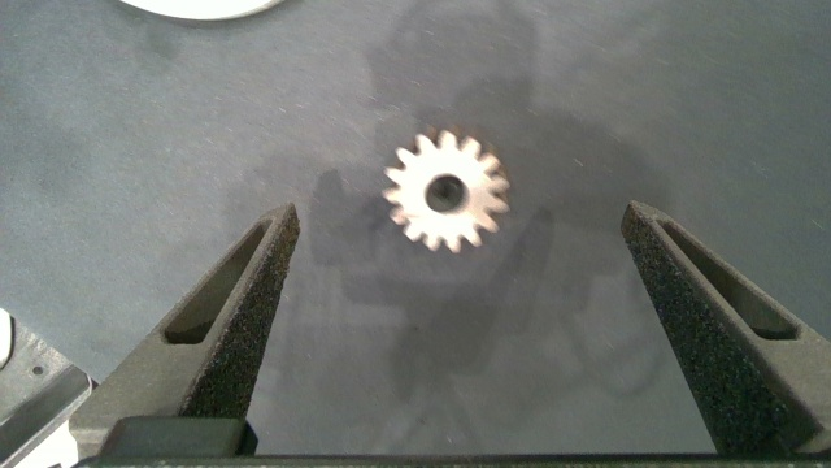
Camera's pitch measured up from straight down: 23°
